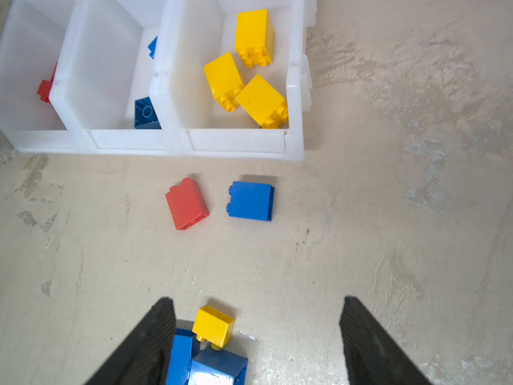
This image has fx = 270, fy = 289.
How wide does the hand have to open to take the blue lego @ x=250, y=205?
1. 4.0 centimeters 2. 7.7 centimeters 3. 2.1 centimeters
1.
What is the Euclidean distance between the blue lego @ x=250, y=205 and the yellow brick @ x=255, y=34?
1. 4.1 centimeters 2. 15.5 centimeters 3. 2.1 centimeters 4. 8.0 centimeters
2.
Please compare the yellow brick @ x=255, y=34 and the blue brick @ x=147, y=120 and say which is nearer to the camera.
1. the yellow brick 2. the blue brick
1.
